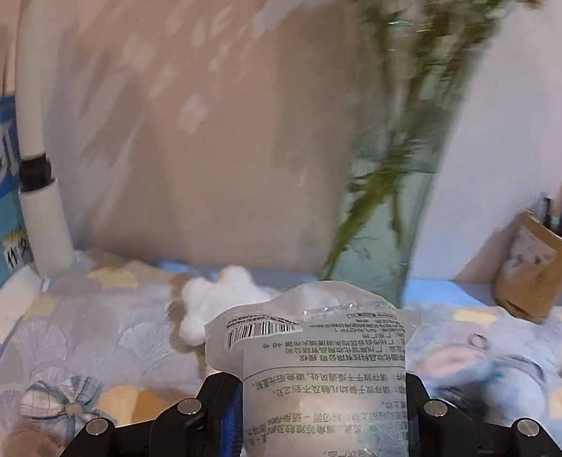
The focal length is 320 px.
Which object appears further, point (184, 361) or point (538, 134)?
point (538, 134)

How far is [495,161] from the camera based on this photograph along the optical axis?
29.9 cm

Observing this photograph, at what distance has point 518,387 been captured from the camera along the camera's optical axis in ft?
0.494

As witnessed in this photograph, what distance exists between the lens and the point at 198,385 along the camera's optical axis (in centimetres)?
20.5

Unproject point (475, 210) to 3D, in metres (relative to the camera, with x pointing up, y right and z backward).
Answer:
(0.027, 0.230, -0.328)

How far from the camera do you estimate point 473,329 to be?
0.278 metres

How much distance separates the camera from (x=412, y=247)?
11.62 inches

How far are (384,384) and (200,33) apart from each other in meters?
0.298

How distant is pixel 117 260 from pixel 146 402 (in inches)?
6.76

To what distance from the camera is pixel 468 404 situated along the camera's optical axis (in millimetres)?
148

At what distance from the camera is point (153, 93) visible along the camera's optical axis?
269mm

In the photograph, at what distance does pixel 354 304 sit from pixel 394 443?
5.0 centimetres

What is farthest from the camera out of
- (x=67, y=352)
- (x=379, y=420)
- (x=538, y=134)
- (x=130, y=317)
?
(x=538, y=134)

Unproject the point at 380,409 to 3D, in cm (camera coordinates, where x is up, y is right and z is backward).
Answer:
(-4.7, 2.6, -7.1)

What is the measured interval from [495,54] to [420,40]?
15.0 centimetres

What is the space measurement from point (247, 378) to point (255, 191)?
9.71 inches

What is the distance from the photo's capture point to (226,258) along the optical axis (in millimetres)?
353

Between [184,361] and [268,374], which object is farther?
[184,361]

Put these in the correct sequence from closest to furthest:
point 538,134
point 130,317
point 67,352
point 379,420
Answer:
point 379,420, point 67,352, point 130,317, point 538,134

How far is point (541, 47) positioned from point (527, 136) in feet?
0.382

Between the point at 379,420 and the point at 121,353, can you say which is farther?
the point at 121,353

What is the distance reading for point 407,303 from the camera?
32.6 cm

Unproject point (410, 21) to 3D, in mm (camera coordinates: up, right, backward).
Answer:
(148, 85, -175)
